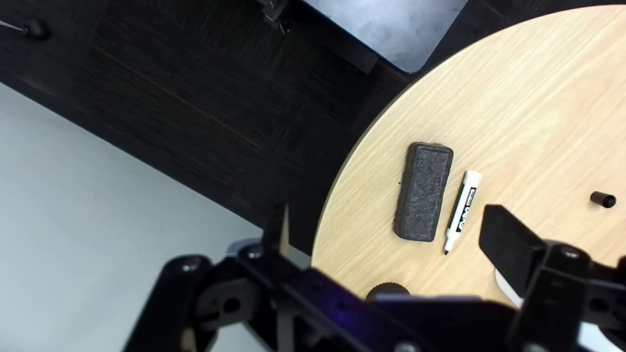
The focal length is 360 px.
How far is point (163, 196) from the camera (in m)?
1.047
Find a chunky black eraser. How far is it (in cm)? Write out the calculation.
Location: (429, 157)
Edge pixels: (411, 239), (432, 144)
Size in the image = √((432 − 411)² + (239 − 144)²) = 97 px
Physical size ≈ 12.5 cm
Distance from the camera = focal length × physical size ÷ size in the image = 360 × 12.5 ÷ 97 = 46.4 cm
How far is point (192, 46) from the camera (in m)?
1.121
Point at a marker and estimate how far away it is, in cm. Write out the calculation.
Location: (472, 176)
Edge pixels: (446, 254), (474, 171)
Size in the image = √((474 − 446)² + (254 − 171)²) = 88 px
Physical size ≈ 11.8 cm
Distance from the camera = focal length × physical size ÷ size in the image = 360 × 11.8 ÷ 88 = 48.3 cm
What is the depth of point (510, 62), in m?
0.443
